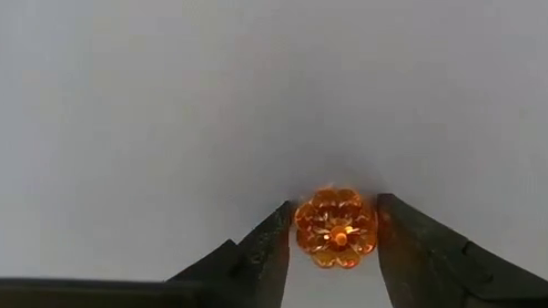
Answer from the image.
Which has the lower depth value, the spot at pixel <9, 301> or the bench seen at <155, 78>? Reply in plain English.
That's the spot at pixel <9, 301>.

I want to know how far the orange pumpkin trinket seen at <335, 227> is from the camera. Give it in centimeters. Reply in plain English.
Around 9.5 centimetres.

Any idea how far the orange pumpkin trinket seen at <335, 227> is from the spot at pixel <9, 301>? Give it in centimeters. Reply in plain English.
It's about 7.2 centimetres.

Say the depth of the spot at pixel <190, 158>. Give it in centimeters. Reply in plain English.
It's about 10.0 centimetres away.

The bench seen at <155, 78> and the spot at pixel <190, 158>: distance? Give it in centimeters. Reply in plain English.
roughly 2.3 centimetres

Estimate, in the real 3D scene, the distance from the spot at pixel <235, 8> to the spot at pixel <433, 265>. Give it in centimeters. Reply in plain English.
My estimate is 7.5 centimetres.

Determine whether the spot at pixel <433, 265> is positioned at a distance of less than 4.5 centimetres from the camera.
No

